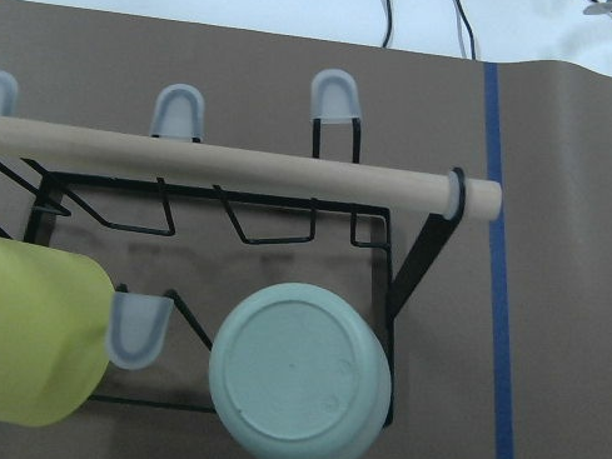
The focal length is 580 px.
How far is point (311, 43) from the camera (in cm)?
45.7
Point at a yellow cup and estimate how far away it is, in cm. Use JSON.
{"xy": [10, 315], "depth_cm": 21.1}
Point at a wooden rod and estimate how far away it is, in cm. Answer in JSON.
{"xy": [202, 165], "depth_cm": 20.4}
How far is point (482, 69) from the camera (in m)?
0.452
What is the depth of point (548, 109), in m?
0.435
